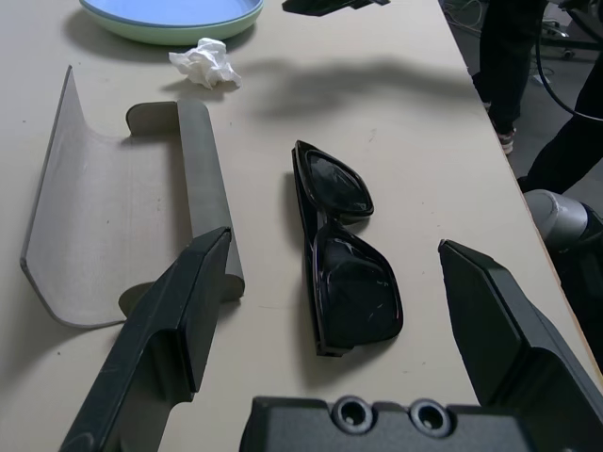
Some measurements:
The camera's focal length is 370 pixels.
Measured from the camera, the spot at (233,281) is 18.0 cm away.
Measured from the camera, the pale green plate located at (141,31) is 34.3 cm away.
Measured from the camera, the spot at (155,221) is 22.3 cm away.
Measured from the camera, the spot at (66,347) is 17.1 cm away.
